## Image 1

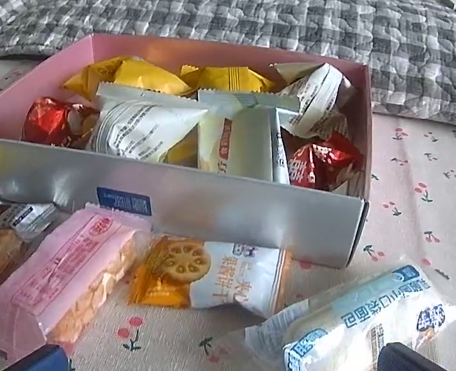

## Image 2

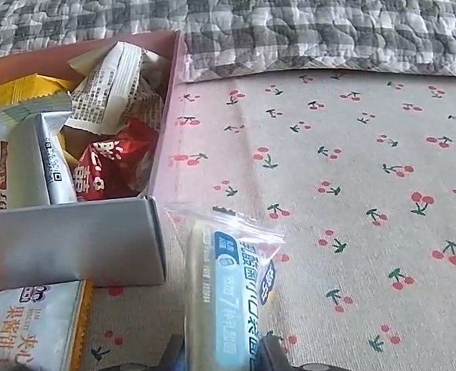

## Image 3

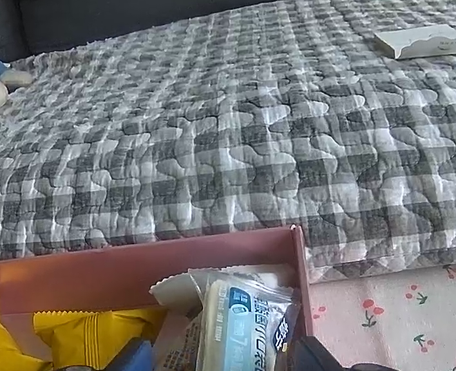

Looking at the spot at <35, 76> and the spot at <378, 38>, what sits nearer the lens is the spot at <378, 38>.
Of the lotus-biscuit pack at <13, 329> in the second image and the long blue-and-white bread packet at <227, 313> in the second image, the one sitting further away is the lotus-biscuit pack.
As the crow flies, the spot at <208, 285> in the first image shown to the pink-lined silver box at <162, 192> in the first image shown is 57 mm.
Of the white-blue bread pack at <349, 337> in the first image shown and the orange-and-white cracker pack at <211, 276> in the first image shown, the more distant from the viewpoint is the orange-and-white cracker pack.
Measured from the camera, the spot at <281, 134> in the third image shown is 296 mm away.
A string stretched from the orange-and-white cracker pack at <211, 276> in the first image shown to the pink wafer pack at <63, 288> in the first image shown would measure 67 mm.
